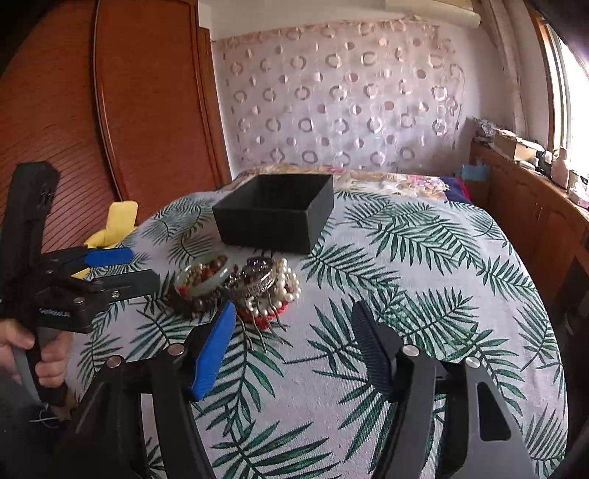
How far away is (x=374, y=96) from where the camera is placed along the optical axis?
5.087 ft

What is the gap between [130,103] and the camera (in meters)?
0.651

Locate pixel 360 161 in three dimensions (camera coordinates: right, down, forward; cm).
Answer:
(63.2, -81.9, 195.1)

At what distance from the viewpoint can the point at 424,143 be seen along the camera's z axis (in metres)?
1.623

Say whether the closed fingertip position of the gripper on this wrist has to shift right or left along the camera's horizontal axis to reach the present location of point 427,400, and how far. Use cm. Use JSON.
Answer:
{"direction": "right", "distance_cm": 4.0}

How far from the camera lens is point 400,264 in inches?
8.97

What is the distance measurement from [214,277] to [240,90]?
91.12 inches

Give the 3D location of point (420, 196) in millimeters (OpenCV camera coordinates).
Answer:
(663, -271, 1025)

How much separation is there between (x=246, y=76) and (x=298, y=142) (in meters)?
0.880

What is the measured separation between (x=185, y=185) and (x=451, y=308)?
4.230ft

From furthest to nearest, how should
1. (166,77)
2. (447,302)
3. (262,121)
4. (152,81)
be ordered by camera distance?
(262,121) → (166,77) → (152,81) → (447,302)

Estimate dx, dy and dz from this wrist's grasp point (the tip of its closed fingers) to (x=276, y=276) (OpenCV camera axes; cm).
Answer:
(-1.7, -1.0, 8.1)

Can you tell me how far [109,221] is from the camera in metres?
0.513

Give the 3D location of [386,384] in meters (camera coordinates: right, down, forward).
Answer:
(0.033, 0.049, 0.066)

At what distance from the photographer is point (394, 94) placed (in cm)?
147.4

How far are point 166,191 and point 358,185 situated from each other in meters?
1.028

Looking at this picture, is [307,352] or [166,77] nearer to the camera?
[307,352]

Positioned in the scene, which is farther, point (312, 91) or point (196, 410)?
point (312, 91)

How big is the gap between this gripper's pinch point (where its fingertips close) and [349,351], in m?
0.065

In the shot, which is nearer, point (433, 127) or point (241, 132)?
point (433, 127)

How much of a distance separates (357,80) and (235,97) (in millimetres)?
1196

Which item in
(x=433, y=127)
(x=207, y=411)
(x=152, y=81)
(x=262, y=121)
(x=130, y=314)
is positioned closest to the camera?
(x=207, y=411)

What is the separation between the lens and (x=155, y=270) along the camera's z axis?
10.73 inches

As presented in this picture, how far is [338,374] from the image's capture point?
0.143 metres

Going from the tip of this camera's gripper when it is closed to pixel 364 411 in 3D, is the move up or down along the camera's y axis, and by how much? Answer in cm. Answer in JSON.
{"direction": "down", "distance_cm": 7.1}

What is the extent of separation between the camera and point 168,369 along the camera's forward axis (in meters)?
0.062

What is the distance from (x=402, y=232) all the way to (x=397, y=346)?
23.0 centimetres
